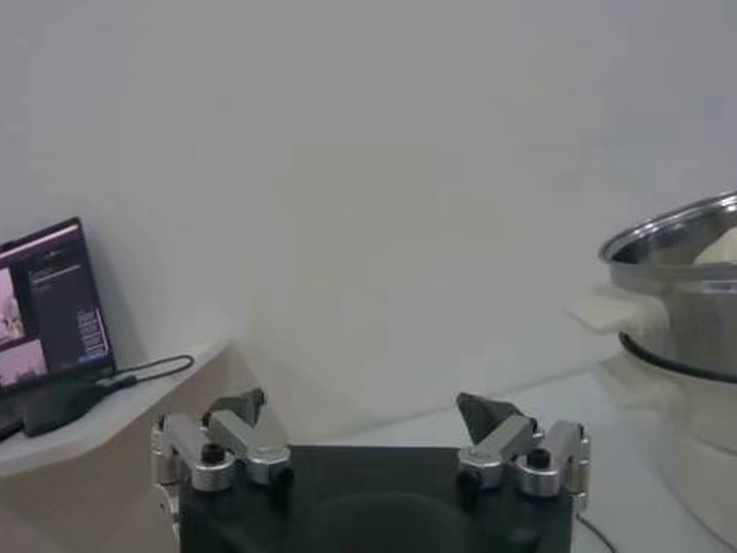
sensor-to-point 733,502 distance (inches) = 13
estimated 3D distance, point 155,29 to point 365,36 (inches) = 13
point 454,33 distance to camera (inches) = 28
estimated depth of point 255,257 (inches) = 30
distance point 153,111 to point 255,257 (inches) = 11
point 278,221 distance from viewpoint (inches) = 30
